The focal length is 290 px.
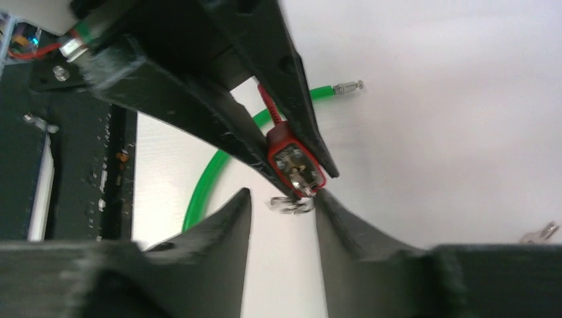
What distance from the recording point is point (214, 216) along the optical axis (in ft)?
0.344

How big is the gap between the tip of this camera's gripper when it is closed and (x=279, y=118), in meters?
0.043

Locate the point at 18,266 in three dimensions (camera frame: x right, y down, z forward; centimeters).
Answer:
(-3.1, 1.3, 3.3)

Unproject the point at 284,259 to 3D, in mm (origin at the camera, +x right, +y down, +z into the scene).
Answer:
(1, 82, 235)

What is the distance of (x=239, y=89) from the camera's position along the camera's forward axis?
306 mm

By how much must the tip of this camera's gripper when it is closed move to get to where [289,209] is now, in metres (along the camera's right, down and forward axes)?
(0.004, 0.011, 0.015)

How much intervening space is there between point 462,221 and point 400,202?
0.055 m

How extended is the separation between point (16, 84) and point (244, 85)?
23.9cm

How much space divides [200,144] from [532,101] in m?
0.354

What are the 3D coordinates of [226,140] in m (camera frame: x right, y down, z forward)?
(-0.025, -0.009, 0.129)

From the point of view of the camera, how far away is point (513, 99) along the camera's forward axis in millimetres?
305

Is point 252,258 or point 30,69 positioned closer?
point 252,258

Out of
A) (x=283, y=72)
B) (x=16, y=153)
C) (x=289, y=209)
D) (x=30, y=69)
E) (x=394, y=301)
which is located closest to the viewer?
(x=394, y=301)

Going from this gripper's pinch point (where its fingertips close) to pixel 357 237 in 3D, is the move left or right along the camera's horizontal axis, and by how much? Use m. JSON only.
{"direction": "right", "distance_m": 0.022}

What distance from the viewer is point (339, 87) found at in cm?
29.6

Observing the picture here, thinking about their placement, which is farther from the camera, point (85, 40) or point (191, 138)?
point (191, 138)

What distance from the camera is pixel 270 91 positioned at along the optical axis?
0.390 ft

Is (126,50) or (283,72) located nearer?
(126,50)

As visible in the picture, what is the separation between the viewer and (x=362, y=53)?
0.330m

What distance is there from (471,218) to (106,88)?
285 mm

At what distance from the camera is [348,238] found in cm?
8.3

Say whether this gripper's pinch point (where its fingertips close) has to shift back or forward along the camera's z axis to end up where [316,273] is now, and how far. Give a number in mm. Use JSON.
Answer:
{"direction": "forward", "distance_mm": 81}

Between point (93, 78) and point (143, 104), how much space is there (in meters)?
0.016

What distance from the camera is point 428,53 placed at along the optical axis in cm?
33.1

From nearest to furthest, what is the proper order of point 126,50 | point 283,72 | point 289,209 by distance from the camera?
1. point 126,50
2. point 283,72
3. point 289,209

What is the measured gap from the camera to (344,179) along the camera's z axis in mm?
265

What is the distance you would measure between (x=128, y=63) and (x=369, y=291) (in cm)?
9.0
